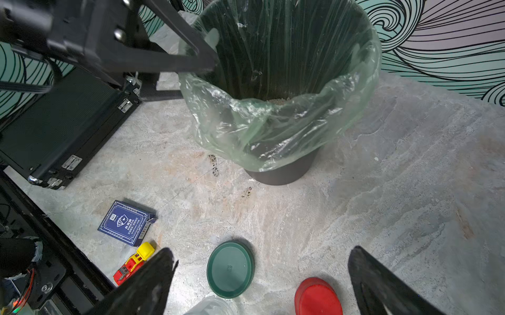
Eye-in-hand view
1. Shove the red lid near 316,300 toward the dark green lid near 230,266: does it go right or left in this picture?
Left
2. To pass between the dark green lid near 230,266 and the red lid near 316,300 without going around either, which side of the red lid near 316,300 should the fingers skim past, right or left?
Left
